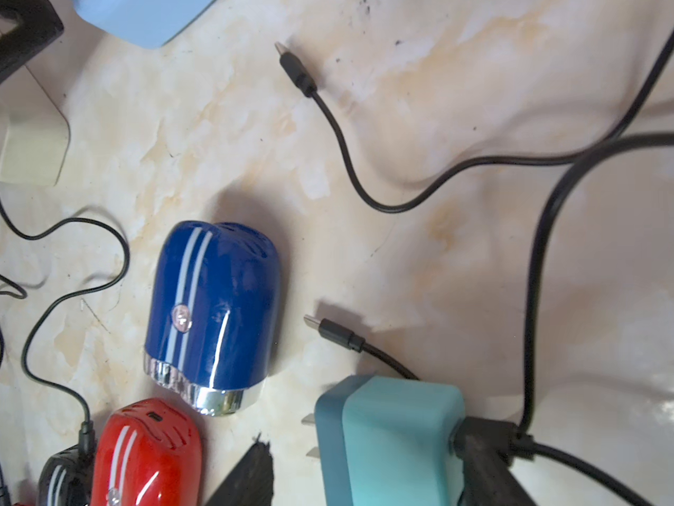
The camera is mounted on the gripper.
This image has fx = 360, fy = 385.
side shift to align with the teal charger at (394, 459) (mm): right: 7
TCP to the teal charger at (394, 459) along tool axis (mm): 7
